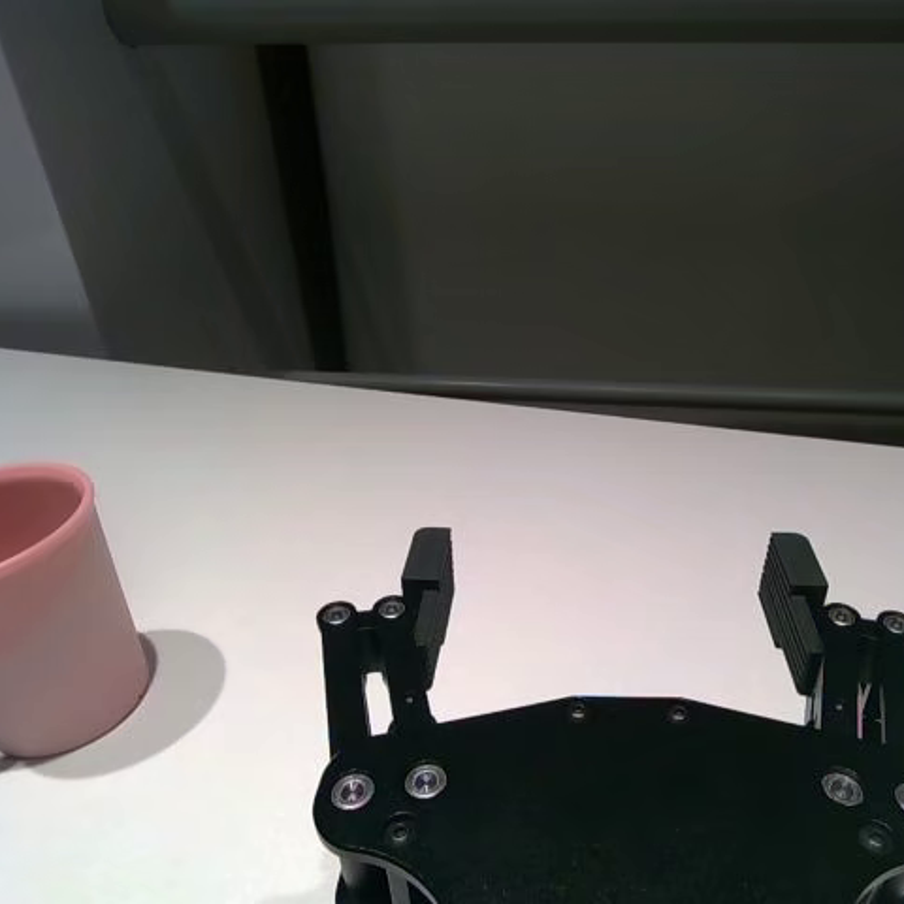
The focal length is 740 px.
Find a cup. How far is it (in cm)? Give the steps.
Pixel: (51, 669)
Endpoints: (51, 466), (51, 754)
Apparent span = 754 - 466 = 288 px
True span ≈ 10.0 cm
Depth = focal length · true span / apparent span = 740 · 10.0 / 288 = 25.7 cm
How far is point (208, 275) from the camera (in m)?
0.774
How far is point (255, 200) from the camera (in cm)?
85.5
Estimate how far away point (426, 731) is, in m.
0.113
